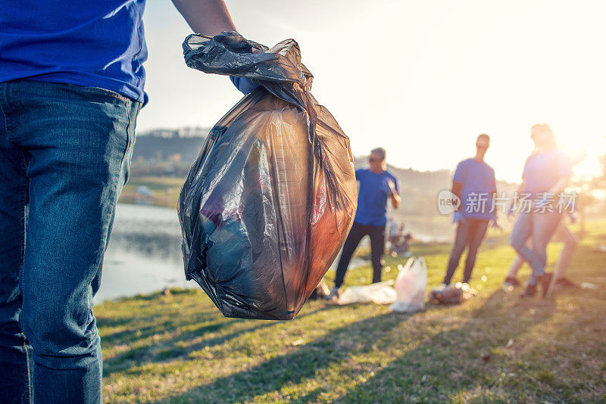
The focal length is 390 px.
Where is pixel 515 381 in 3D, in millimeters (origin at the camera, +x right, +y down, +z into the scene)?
(1334, 1129, 2465)

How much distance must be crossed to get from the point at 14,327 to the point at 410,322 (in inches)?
131

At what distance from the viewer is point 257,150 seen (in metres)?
1.21

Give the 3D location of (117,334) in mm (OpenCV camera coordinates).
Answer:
(-2170, 1558, 4602)

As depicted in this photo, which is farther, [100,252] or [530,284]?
[530,284]

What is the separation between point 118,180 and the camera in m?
1.22

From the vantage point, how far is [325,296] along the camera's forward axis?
5242 millimetres

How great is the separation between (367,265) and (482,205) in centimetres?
811

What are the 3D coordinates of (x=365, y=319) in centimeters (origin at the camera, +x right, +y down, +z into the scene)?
(65, 122, 405)

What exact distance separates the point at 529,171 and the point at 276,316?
15.9 feet

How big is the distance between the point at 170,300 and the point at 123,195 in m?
77.6

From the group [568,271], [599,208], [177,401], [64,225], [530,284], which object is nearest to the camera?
[64,225]

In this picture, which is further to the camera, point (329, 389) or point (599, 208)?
point (599, 208)

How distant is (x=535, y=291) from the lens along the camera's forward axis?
5.09 meters

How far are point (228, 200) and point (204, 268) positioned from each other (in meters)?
0.24

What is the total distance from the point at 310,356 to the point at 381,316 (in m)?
1.46

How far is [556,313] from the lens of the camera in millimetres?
4176

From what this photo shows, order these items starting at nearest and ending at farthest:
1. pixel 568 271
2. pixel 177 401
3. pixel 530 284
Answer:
pixel 177 401, pixel 530 284, pixel 568 271

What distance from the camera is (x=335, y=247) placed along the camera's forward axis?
4.49 feet

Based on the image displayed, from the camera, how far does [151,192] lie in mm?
70375

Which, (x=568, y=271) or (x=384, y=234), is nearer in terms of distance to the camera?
(x=384, y=234)

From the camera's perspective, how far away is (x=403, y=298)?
4.42m

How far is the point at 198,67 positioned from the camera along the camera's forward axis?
4.17 ft
